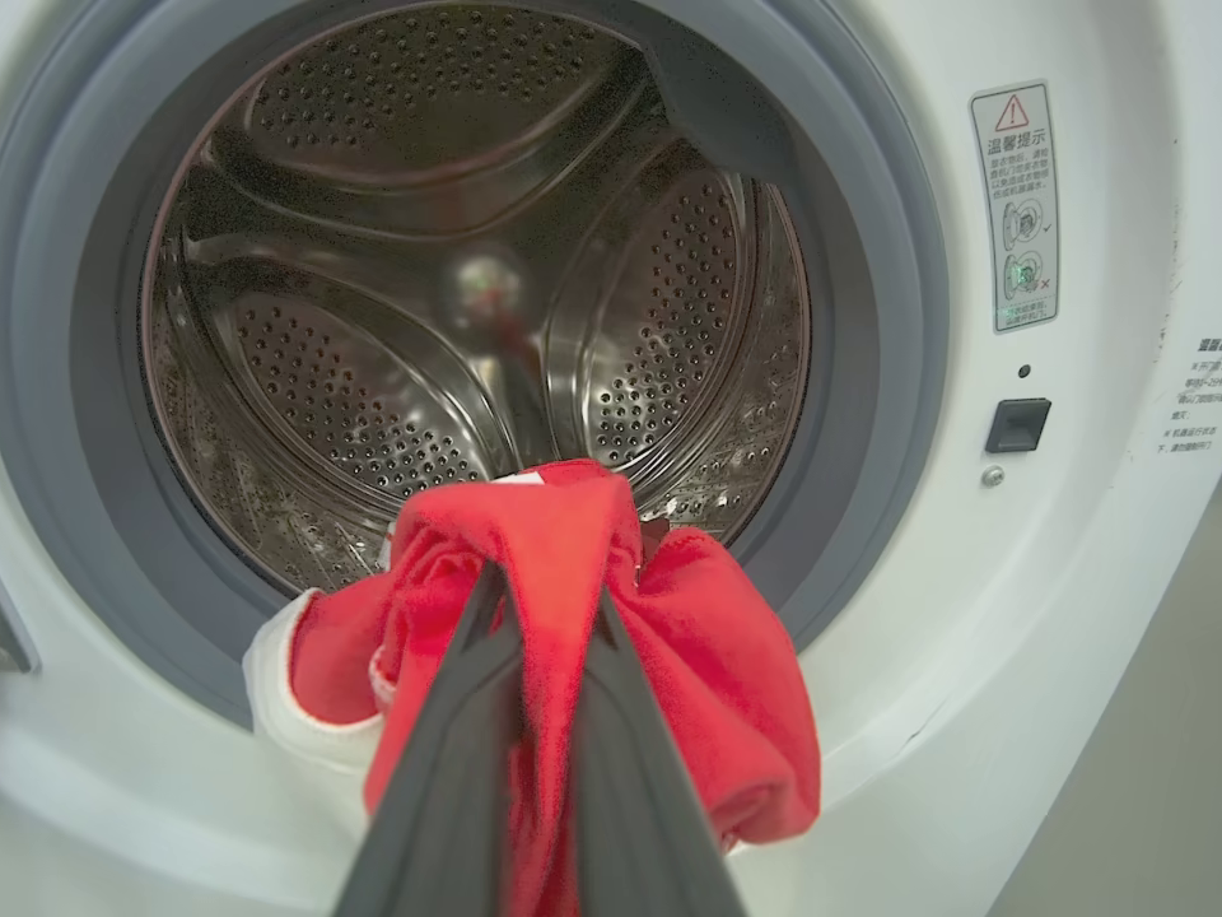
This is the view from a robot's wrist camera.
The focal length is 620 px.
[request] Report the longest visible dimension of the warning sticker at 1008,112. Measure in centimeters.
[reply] 8.0
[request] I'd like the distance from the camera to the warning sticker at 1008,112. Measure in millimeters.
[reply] 191
